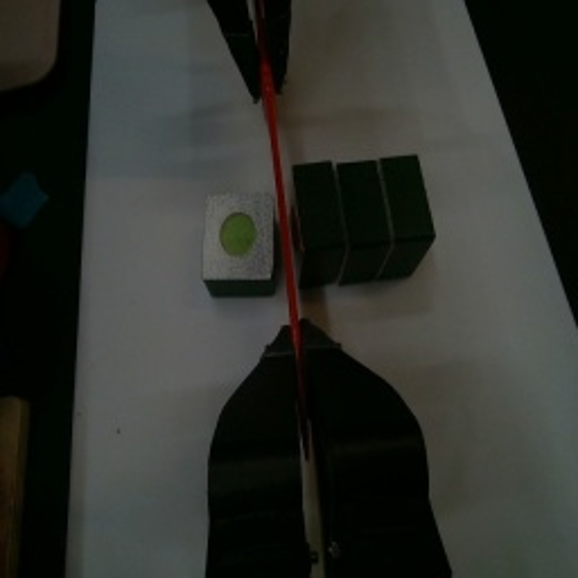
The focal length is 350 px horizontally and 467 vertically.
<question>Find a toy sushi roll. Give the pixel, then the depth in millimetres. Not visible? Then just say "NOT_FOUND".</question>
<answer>[362, 220], 157 mm</answer>
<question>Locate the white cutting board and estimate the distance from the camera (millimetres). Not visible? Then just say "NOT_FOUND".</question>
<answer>[463, 362], 183 mm</answer>
